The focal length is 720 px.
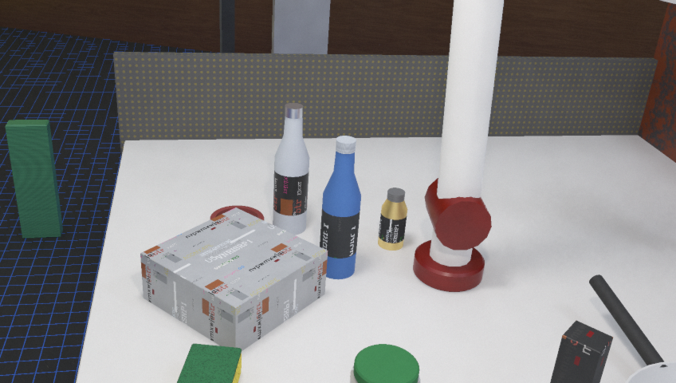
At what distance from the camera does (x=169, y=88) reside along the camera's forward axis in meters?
1.555

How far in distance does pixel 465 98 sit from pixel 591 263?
431 mm

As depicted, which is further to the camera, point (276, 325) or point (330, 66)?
point (330, 66)

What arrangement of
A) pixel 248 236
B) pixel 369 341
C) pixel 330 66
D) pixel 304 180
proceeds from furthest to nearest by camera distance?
pixel 330 66 → pixel 304 180 → pixel 248 236 → pixel 369 341

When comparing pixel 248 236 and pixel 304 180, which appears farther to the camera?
pixel 304 180

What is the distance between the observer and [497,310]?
1.114 m

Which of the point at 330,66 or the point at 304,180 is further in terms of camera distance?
the point at 330,66

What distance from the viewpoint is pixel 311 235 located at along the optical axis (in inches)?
50.33

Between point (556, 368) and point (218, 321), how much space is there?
0.445m

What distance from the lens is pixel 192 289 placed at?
0.994 meters

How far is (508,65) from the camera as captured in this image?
1.670 meters

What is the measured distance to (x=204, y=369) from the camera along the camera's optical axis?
89.8 cm

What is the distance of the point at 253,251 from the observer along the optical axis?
106.9 cm

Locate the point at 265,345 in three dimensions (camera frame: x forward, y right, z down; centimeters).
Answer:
(100.5, -10.1, 21.4)

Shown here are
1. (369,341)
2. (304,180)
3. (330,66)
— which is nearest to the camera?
(369,341)

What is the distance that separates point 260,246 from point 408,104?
71.1 centimetres

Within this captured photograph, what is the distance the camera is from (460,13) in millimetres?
983

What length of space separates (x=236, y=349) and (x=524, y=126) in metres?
1.068

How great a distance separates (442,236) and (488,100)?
22.0cm

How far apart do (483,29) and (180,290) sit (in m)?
0.551

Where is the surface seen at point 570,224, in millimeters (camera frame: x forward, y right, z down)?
(1378, 443, 63)

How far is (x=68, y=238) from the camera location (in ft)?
7.722

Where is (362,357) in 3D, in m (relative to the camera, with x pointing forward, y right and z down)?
(0.808, 0.027, 0.185)
